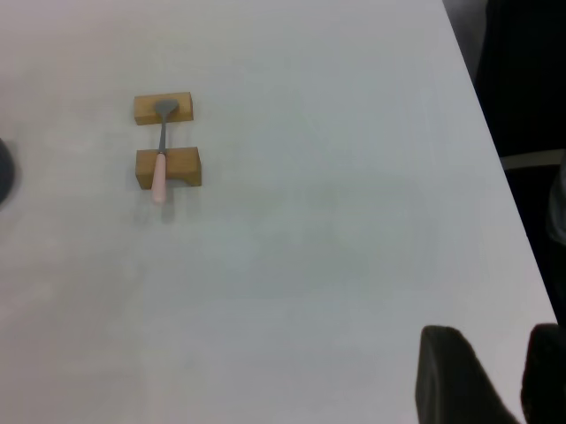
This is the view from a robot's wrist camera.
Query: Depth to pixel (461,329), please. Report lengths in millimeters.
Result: 486
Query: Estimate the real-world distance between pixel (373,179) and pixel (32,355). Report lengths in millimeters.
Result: 362
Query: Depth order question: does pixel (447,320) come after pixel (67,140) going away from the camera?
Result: No
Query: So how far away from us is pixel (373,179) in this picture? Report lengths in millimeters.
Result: 565
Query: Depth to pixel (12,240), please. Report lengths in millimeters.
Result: 517
